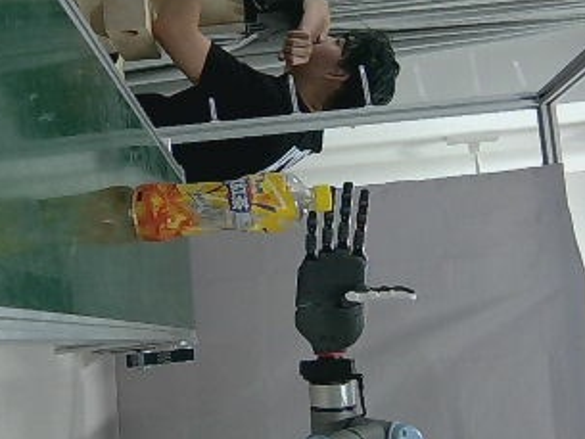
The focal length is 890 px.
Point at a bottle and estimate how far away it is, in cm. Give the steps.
Pixel: (200, 209)
Endpoints: (231, 181), (235, 229)
Size in the image = √((235 - 231)² + (229 - 181)²) = 48 px
Real size ≈ 5.9 cm
Depth = focal length · real size / size in the image = 890 · 5.9 / 48 = 109.4 cm
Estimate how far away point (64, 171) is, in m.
0.679
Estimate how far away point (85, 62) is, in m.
0.800
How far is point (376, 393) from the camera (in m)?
1.750
